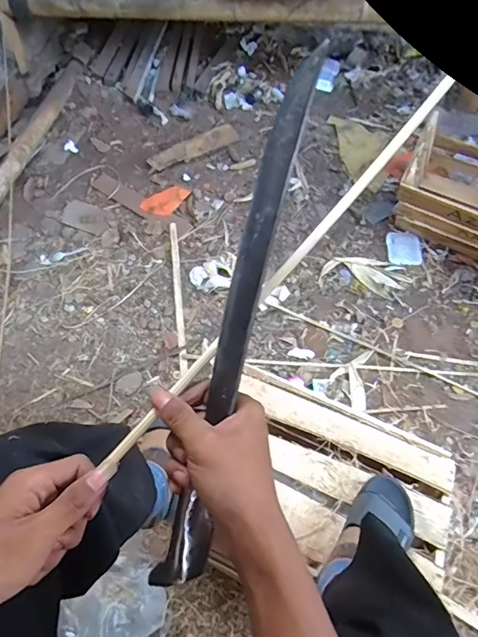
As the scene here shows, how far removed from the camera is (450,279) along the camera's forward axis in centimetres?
170.0

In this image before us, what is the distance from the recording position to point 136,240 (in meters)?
1.78

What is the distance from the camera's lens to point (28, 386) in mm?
1420

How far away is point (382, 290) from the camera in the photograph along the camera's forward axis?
1.65m

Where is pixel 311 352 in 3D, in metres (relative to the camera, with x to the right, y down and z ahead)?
(0.240, 0.111, 1.475)

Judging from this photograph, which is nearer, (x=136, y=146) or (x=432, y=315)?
(x=432, y=315)

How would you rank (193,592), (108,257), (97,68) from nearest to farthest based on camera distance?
(193,592) < (108,257) < (97,68)

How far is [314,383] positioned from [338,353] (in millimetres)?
141

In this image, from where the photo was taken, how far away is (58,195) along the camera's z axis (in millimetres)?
1925

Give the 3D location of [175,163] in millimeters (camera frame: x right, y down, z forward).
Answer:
(-282, -686, 1986)

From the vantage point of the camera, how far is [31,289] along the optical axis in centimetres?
165.4

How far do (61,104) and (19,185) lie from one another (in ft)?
1.99

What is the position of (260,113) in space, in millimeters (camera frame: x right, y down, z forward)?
(108, -1040, 2272)

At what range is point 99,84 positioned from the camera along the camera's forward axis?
2.33 m

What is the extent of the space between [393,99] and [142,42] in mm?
1415

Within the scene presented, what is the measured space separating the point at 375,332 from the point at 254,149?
1.10 metres

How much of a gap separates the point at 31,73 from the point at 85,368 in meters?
1.72

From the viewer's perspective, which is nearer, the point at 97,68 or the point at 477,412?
the point at 477,412

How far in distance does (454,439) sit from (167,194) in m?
1.43

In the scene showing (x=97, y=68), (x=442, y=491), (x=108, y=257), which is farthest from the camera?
(x=97, y=68)

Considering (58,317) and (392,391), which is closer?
(392,391)

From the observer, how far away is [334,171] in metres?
2.07

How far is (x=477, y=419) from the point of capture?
1369 millimetres
